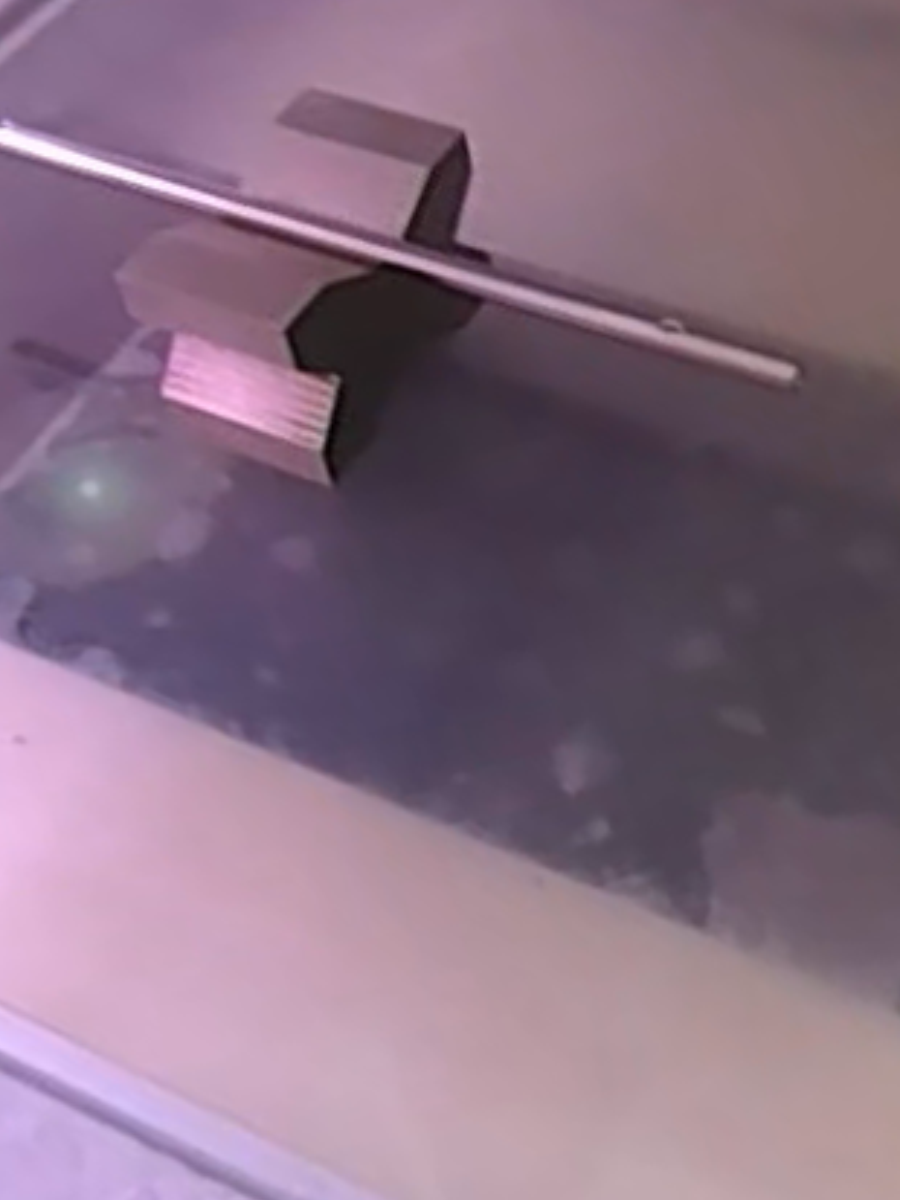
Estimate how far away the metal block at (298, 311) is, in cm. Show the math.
Edges: (456, 127), (199, 433)
Physical span ≈ 7.6 cm
Span in the image = √((456 - 199)² + (433 - 127)²) = 400 px
Focal length ≈ 1910 px
Depth = focal length × physical span / span in the image = 1910 × 7.6 / 400 = 36.3 cm
